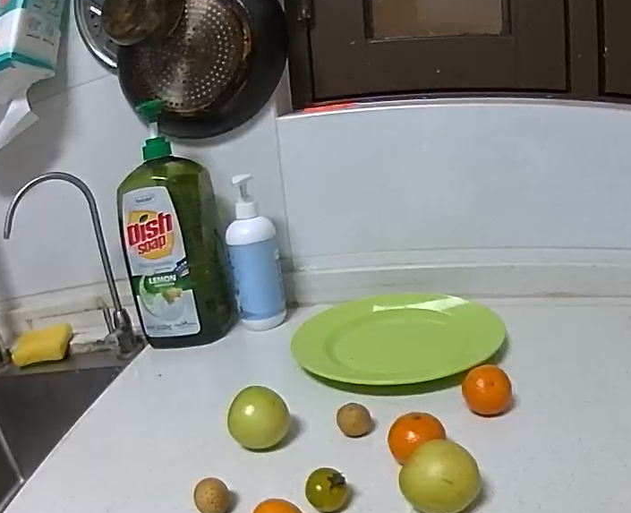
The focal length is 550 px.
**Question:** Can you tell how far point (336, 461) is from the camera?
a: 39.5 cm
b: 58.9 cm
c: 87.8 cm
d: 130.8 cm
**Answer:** a

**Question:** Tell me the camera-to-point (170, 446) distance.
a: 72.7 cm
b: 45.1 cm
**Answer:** b

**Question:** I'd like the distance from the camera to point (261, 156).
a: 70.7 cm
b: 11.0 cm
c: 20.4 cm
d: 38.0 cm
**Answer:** a

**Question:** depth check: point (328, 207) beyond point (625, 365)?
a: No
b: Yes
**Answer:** b

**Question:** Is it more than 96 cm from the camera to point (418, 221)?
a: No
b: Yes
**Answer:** a

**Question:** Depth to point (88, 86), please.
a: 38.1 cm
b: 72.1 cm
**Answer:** b

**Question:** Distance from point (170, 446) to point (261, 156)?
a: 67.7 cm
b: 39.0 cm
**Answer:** b

